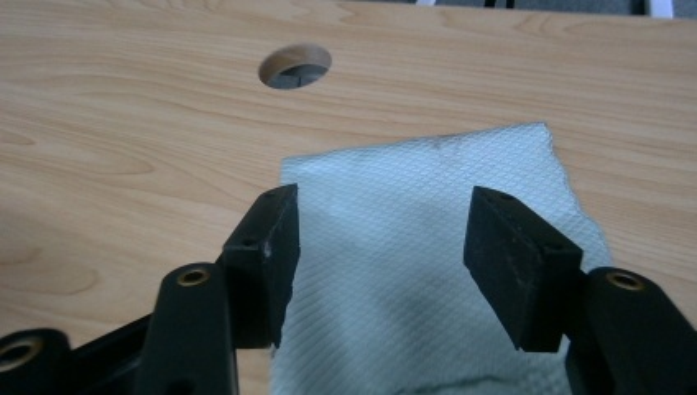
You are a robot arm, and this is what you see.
**Question:** Which object lies further away from the lens, the flat cloth seen at <428, 204> or pixel <337, 106>?
**Answer:** Pixel <337, 106>.

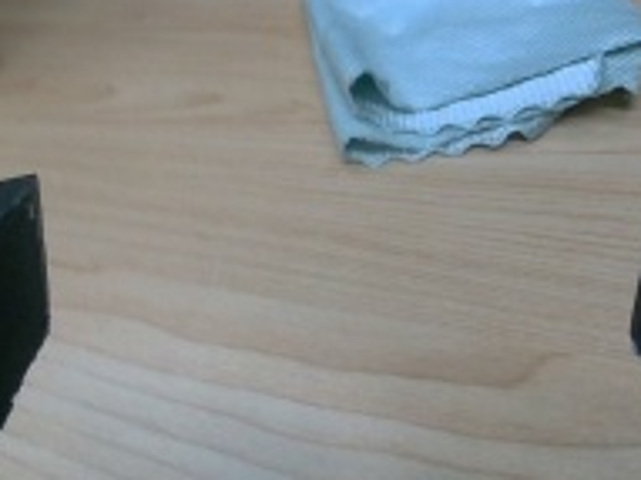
**Question:** Which object lies further away from the lens, the folded pale-green cloth seen at <478, 38> or pixel <619, 374>?
**Answer:** The folded pale-green cloth seen at <478, 38>.

